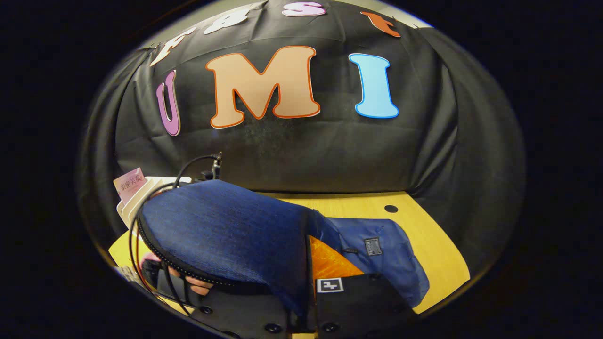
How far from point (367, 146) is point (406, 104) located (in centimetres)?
24.8

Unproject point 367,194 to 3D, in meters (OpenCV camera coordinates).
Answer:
(0.246, 0.087, 0.526)

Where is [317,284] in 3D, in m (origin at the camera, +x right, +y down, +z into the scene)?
(0.009, 0.070, 0.062)

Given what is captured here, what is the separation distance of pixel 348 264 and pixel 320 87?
469 millimetres

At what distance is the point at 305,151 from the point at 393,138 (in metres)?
0.304

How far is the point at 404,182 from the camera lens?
1.631ft

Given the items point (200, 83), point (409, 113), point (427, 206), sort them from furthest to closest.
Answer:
1. point (427, 206)
2. point (409, 113)
3. point (200, 83)

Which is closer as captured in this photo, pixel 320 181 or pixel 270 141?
pixel 270 141

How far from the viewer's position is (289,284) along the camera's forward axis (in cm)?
6.3

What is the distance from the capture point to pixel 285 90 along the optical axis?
37.2 cm

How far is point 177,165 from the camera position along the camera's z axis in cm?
47.9

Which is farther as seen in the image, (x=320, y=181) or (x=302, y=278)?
(x=320, y=181)

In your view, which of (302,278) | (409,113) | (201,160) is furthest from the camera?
(201,160)

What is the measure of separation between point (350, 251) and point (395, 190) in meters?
0.442

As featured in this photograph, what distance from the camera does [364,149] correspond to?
44.9cm

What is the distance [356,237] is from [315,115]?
0.372m

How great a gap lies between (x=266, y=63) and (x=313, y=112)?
0.772 ft

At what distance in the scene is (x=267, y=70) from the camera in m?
0.335

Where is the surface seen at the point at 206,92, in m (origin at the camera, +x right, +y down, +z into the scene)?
(-0.314, -0.303, 0.351)

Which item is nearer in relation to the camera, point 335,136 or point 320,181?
point 335,136

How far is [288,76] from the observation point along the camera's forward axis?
35.3 centimetres

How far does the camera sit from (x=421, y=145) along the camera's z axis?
43.5cm

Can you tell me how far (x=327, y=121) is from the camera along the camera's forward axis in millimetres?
418
